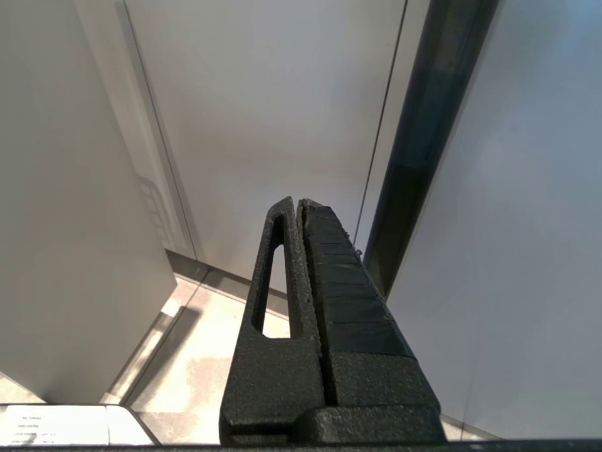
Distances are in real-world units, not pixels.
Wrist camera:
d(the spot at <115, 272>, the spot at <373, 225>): 41.1 cm
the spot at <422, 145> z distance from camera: 42.1 cm
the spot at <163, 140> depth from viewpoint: 62.1 cm
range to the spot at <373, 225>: 57.1 cm
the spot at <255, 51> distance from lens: 44.5 cm
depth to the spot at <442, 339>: 65.2 cm
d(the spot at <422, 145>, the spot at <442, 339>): 36.2 cm
